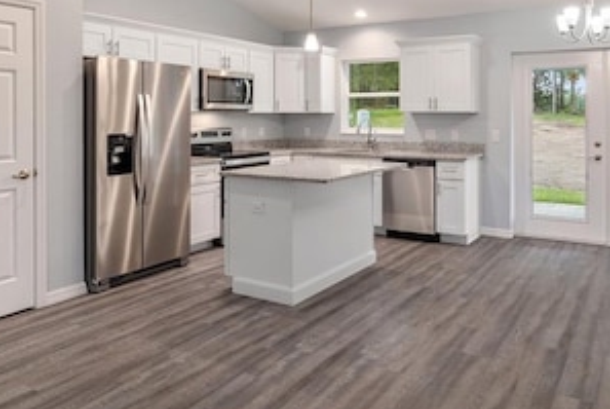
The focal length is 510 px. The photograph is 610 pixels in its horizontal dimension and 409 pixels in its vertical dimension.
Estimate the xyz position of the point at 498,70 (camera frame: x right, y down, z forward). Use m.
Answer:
(2.24, -1.55, 5.54)

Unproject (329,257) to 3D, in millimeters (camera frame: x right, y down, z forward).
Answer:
(230, 392, 4234)

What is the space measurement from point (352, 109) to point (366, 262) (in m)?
2.79

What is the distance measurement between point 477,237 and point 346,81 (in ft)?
8.88

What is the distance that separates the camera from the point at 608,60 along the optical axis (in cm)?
492

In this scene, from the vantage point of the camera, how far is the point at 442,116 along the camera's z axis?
19.8 ft

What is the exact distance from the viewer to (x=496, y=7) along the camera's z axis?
536 cm

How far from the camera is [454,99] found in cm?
564

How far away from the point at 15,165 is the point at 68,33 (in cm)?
102

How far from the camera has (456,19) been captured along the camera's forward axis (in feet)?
18.9

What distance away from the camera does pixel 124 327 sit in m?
3.63

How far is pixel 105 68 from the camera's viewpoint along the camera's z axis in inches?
160

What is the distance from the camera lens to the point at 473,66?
5.51 metres

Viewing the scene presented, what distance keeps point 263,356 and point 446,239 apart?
10.2 ft

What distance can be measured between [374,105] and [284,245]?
3.38m

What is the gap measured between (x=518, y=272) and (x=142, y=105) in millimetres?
3521

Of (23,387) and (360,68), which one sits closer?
(23,387)

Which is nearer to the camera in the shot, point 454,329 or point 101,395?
point 101,395

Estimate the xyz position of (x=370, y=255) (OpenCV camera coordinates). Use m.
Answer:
(0.64, 0.44, 4.82)

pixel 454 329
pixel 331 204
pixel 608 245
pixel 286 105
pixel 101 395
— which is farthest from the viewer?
pixel 286 105

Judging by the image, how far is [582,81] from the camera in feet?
16.8

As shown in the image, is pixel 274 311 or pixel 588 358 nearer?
pixel 588 358

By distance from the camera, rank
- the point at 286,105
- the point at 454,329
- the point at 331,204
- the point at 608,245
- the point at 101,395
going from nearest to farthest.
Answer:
1. the point at 101,395
2. the point at 454,329
3. the point at 331,204
4. the point at 608,245
5. the point at 286,105
